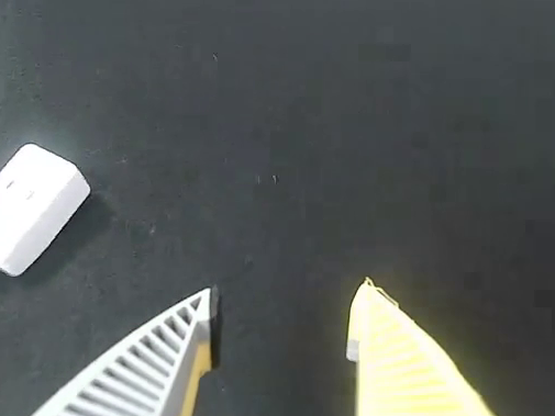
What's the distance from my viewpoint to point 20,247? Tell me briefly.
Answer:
Maybe 19.5 centimeters.
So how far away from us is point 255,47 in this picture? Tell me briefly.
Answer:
It's 28.5 centimeters away.
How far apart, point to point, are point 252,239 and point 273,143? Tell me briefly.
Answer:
approx 5.5 centimeters
